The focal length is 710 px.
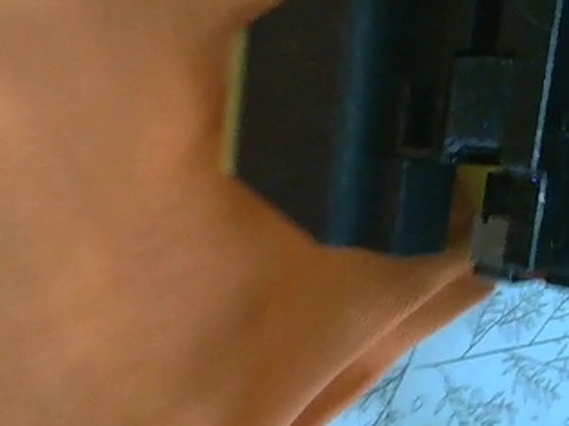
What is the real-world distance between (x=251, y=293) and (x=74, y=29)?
0.085 meters

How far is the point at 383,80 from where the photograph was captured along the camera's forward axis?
146 millimetres

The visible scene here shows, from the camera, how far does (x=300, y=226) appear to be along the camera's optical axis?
153 millimetres

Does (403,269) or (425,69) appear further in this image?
(403,269)

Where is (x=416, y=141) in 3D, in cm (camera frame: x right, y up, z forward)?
(2.6, 1.4, 14.5)

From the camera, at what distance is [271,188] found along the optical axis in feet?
0.528

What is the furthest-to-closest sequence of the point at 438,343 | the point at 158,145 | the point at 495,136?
the point at 438,343, the point at 158,145, the point at 495,136

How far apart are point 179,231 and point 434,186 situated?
7.3cm

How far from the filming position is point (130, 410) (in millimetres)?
182

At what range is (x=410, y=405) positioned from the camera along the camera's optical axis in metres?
0.261

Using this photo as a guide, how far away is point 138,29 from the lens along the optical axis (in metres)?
0.185

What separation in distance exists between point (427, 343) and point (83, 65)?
163mm

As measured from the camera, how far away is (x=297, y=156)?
15.5 centimetres

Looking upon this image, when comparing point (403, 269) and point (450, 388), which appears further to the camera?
point (450, 388)

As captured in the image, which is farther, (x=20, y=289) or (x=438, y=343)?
(x=438, y=343)

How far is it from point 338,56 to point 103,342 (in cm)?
9.4

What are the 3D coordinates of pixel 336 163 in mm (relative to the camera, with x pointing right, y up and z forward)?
(10, 10, 147)

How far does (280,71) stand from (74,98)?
5.5cm

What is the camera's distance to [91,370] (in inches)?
6.97

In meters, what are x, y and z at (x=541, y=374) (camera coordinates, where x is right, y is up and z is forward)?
(0.106, -0.068, 0.305)

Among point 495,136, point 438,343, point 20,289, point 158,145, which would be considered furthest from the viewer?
point 438,343

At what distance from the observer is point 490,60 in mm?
130

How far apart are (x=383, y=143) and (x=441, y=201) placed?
0.018 meters
